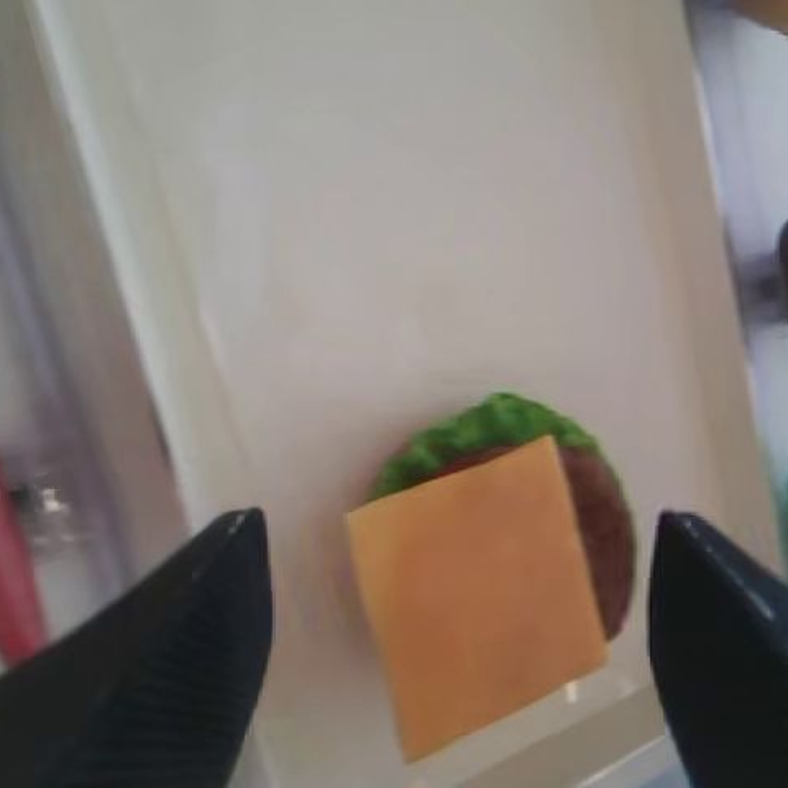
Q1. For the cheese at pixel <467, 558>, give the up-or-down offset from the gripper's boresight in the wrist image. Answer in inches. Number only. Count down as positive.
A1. 3.6

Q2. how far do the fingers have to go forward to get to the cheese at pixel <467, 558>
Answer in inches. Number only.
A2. 5.0

